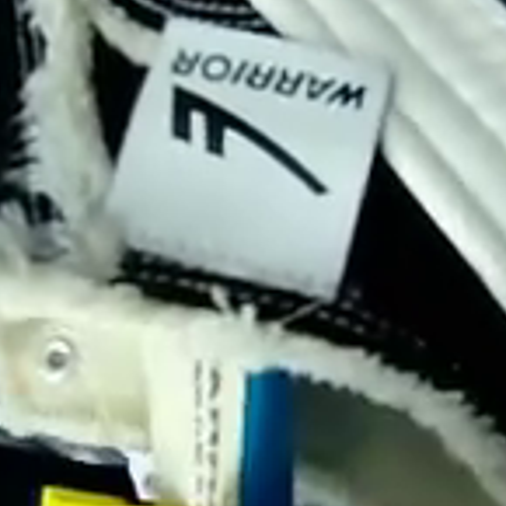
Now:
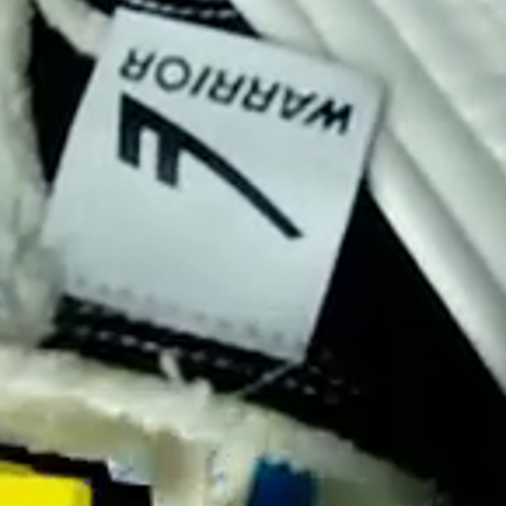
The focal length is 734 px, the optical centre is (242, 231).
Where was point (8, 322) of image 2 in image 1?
[81, 264]
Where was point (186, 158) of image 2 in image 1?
[230, 134]
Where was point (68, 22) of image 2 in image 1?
[123, 40]
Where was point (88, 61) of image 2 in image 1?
[143, 68]
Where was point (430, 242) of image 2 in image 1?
[437, 194]
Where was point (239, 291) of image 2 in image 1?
[276, 240]
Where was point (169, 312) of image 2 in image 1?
[217, 260]
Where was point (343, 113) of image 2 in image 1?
[358, 93]
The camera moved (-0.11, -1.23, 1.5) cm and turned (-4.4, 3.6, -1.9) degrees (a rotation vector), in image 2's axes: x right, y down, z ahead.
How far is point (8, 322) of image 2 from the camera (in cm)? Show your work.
Same point in image 1: (81, 264)
Lens distortion: too large to triangulate
Depth ≈ 7.8 cm
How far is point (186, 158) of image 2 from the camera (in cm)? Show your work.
Same point in image 1: (230, 134)
Lens distortion: small
With the camera's turn undone = (230, 134) rotated by (4.4, -3.6, 1.9) degrees = (188, 74)
Disparity in y = 74 − 158 = -84 px
Pixels from centre = 74 − 231 = -157 px
Depth = (focal length × move down − pixels from centre × move ahead) / disparity = (734 × (-1.23) − (-157) × 1.5) / (-84) = (-902.82 − (-235.5)) / (-84) = -667.32 / (-84) = 7.9 cm
